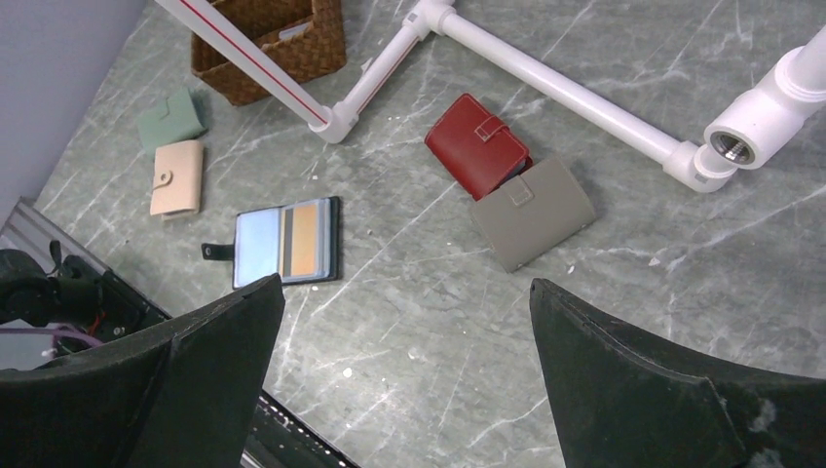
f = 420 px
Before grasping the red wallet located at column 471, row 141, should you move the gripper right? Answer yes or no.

Yes

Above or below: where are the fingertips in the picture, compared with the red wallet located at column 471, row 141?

Below

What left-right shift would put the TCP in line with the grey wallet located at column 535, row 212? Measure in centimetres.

right 11.6

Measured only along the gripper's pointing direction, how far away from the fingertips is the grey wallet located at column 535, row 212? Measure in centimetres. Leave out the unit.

19.8

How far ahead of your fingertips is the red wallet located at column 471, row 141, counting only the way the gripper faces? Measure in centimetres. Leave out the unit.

28.3

